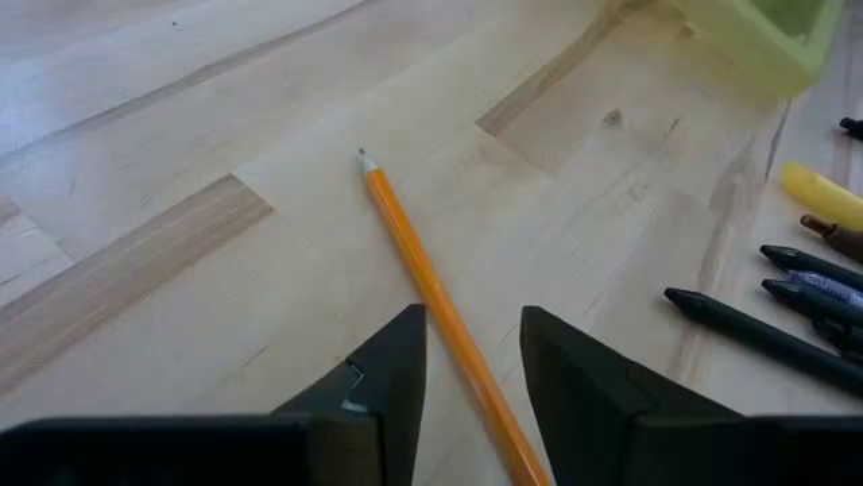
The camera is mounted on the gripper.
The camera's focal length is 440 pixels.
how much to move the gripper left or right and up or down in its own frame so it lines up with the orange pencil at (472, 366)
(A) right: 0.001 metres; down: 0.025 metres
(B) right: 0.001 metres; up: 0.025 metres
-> A
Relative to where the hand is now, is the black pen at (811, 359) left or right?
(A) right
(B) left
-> A
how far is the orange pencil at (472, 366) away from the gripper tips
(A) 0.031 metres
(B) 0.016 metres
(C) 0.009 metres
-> A
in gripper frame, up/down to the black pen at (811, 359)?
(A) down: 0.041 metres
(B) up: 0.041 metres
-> A
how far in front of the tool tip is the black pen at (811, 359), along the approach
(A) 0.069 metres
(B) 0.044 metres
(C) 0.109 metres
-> B
